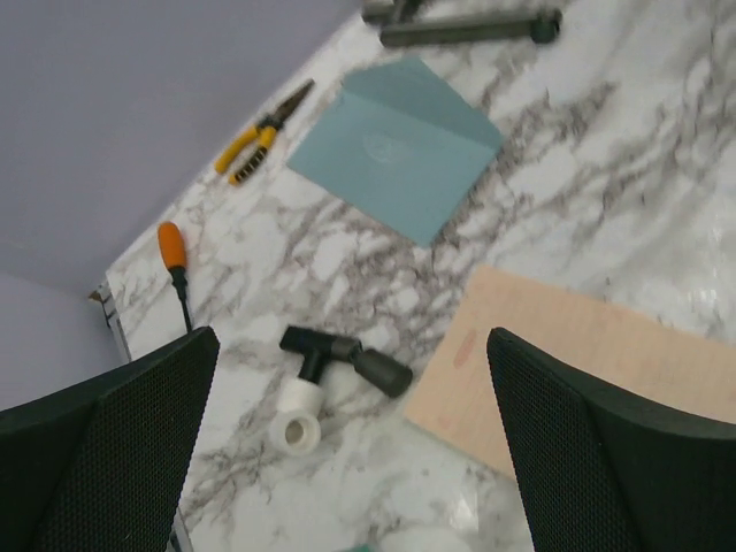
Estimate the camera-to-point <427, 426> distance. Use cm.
34.8
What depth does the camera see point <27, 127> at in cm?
46.0
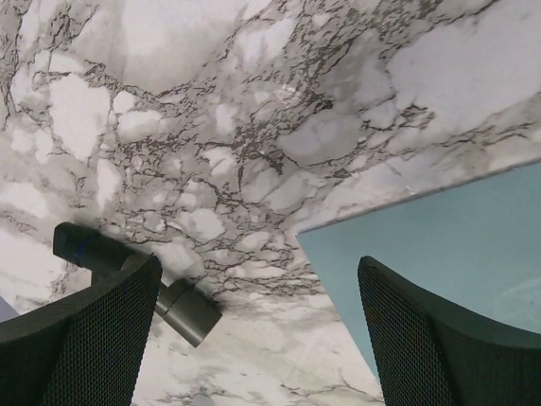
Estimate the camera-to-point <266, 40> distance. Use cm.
16.0
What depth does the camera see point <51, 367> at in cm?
7.7
